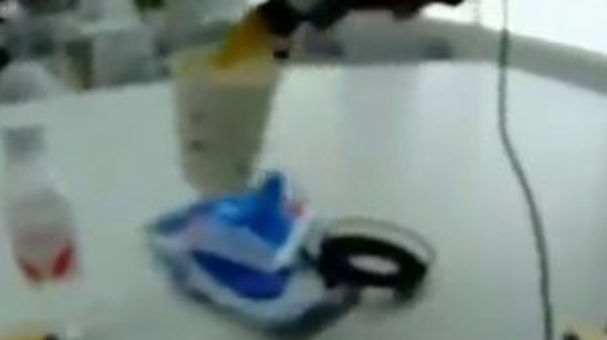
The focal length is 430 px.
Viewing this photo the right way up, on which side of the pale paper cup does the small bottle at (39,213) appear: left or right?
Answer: Left.
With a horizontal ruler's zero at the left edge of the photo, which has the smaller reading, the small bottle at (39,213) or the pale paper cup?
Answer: The small bottle.
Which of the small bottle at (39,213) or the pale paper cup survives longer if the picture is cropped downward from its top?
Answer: The small bottle.
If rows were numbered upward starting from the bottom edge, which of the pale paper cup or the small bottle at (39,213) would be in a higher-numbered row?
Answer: The pale paper cup.
